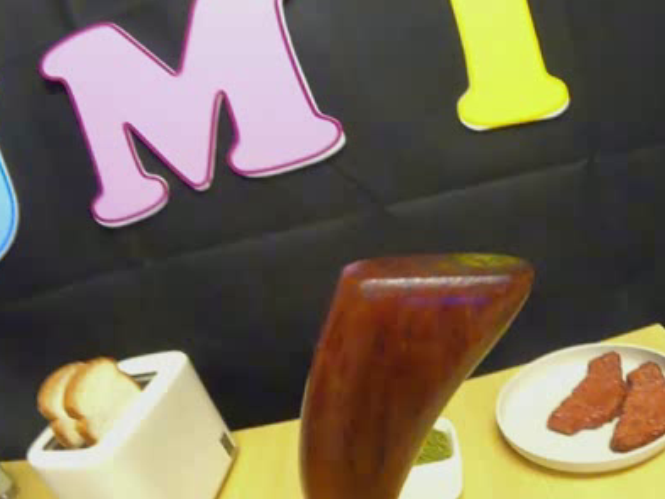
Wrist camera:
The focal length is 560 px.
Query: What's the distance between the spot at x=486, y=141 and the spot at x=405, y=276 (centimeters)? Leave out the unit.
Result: 64.0
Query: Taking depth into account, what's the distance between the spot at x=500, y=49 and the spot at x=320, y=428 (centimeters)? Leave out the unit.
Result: 68.0
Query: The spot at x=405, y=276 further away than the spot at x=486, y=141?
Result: No.
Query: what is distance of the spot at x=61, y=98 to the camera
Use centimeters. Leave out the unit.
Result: 65.8
